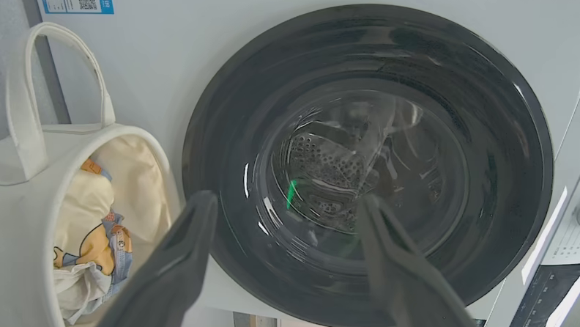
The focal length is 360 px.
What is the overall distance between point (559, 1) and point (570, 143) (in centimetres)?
16.9

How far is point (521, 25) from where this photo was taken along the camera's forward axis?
0.366 meters

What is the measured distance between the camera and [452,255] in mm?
505

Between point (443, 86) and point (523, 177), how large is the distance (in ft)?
0.493

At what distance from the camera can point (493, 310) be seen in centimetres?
55.8

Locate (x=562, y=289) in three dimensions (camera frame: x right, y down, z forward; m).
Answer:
(0.411, 0.192, 0.533)

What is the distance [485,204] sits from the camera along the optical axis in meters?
0.469

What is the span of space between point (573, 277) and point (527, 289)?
69 mm

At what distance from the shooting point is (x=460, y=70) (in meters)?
0.380

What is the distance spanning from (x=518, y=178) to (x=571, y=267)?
0.205 m

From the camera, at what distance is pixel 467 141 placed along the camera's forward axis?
1.456 ft

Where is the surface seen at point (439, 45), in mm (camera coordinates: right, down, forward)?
(151, -120, 366)

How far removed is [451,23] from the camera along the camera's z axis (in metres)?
0.349

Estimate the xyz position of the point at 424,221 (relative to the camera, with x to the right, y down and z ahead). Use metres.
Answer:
(0.193, 0.085, 0.524)

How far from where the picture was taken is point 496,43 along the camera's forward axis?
37.6 centimetres

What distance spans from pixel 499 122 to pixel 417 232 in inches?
7.84

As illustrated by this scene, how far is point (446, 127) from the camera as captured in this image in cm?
44.6

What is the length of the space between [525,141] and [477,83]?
92mm
